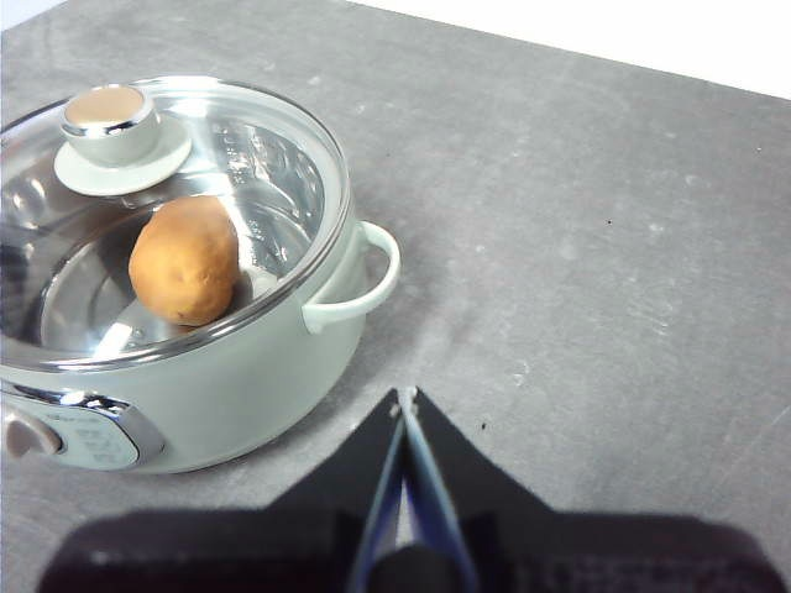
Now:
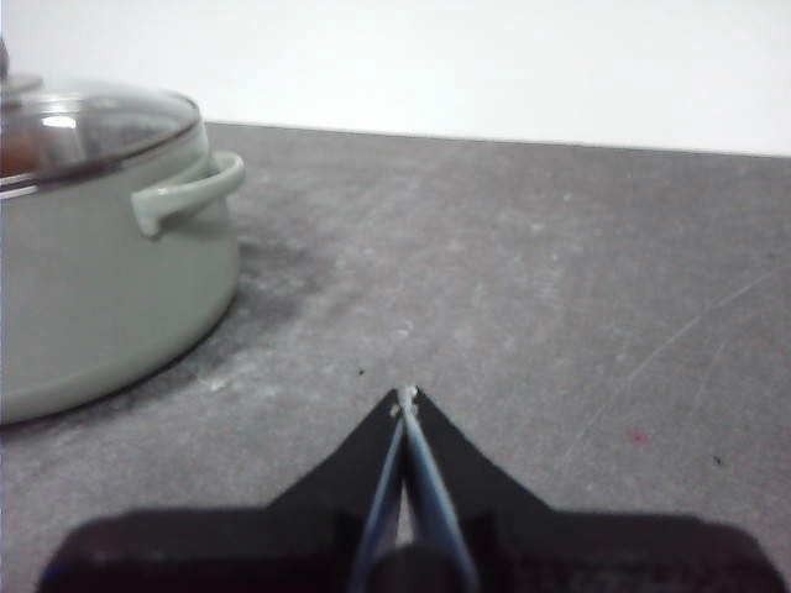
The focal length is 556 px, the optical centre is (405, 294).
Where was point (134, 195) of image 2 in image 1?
[305, 306]
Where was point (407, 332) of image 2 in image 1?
[524, 378]
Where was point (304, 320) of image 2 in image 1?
[425, 348]
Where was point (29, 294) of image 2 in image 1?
[218, 404]
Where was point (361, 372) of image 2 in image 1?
[483, 426]
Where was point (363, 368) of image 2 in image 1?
[485, 421]
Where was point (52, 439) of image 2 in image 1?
[224, 475]
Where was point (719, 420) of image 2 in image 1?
out of view
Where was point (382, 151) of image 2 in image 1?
[484, 69]
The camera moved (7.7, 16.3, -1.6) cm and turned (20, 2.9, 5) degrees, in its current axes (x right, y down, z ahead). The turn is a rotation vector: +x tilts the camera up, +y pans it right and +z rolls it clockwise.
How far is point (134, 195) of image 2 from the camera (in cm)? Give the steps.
In image 1: (305, 306)
Lens distortion: small
With the camera's turn undone = (305, 306) rotated by (-20, -2.9, -5) degrees = (277, 522)
Disparity in y = 522 - 195 = 327 px
Pixels from centre = 522 - 294 = 228 px
Depth = (focal length * move down - pixels from centre * move ahead) / disparity = (556 * 16.3 - 228 * (-1.6)) / 327 = (9062.8 - (-364.8)) / 327 = 9427.6 / 327 = 28.8 cm
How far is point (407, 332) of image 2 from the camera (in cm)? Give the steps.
In image 1: (524, 378)
Lens distortion: small
With the camera's turn undone = (524, 378) rotated by (-20, -2.9, -5) degrees = (524, 583)
Disparity in y = 583 - 332 = 251 px
Pixels from centre = 583 - 294 = 289 px
Depth = (focal length * move down - pixels from centre * move ahead) / disparity = (556 * 16.3 - 289 * (-1.6)) / 251 = (9062.8 - (-462.4)) / 251 = 9525.2 / 251 = 37.9 cm
